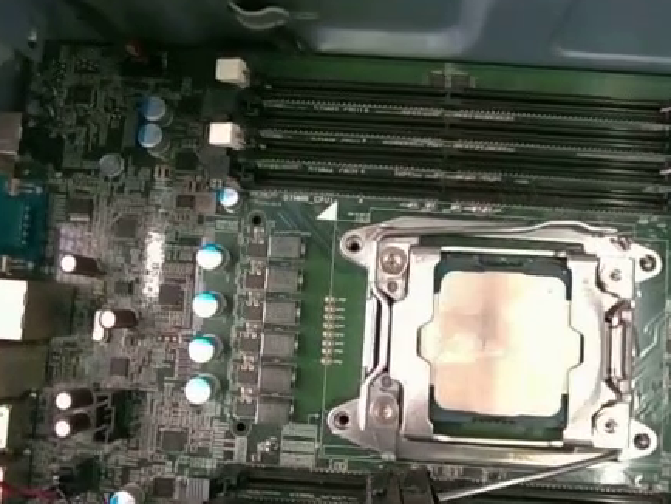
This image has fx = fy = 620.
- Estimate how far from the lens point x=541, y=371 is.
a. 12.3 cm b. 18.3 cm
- b
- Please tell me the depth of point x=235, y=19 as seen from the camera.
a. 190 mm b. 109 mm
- a
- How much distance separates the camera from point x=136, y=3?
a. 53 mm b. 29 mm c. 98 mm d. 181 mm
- d
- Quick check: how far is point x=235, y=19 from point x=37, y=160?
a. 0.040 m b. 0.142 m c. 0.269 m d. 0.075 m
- d
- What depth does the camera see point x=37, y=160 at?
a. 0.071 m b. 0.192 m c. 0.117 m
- b
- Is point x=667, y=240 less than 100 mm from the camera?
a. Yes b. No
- b
